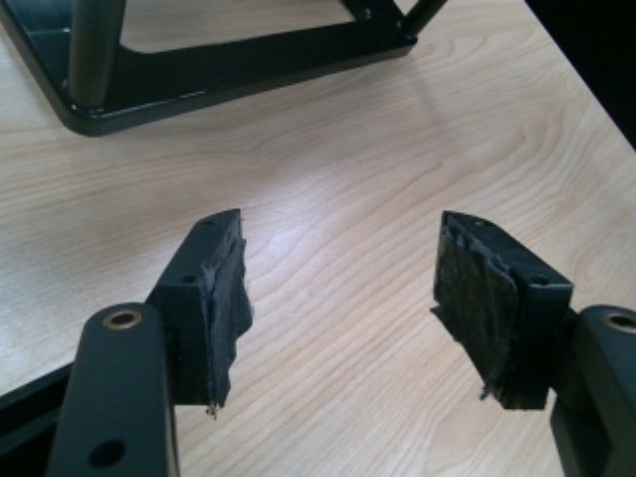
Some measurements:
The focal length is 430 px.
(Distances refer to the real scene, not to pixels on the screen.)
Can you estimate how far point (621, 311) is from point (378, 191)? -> Somewhere around 0.196 metres.
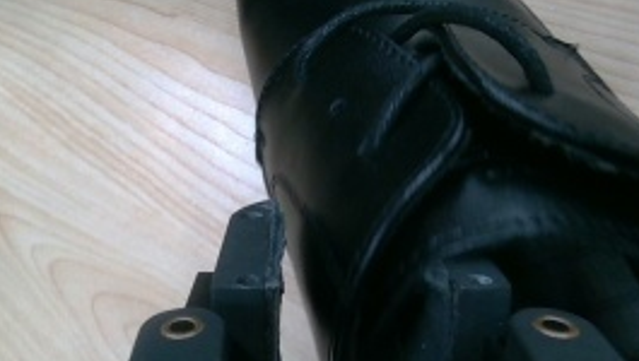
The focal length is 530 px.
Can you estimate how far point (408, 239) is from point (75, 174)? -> Somewhere around 0.203 metres.
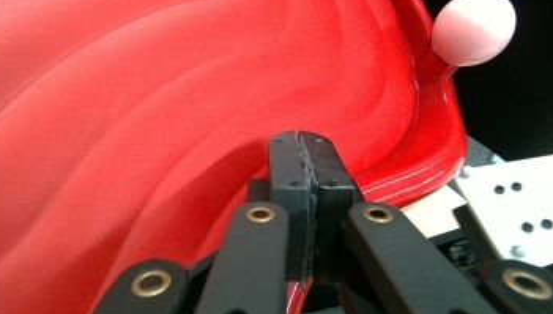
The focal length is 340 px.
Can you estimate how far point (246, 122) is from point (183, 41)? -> Somewhere around 0.033 metres.
